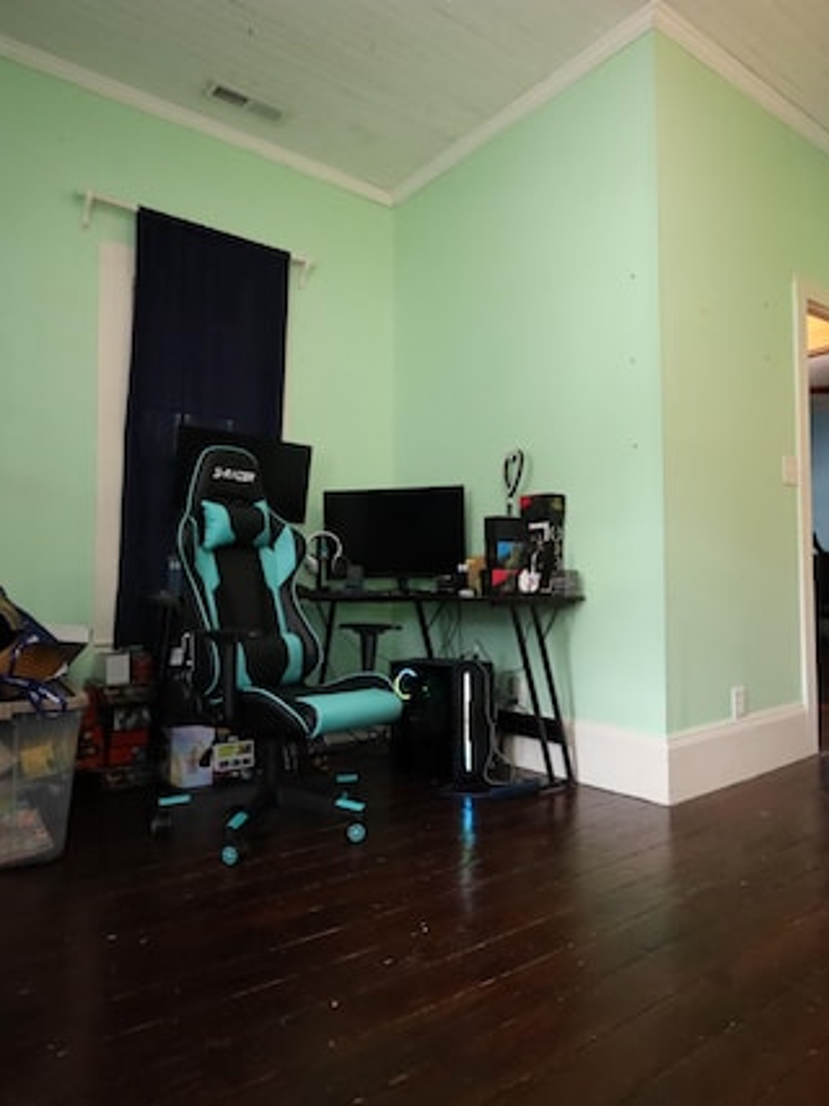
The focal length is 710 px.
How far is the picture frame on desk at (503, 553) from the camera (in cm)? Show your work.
Endpoints: (502, 515), (502, 590)
True span ~ 32.1 cm
Span in pixels = 590 - 515 = 75 px
Distance = focal length * true span / span in pixels = 710 * 32.1 / 75 = 303.9 cm
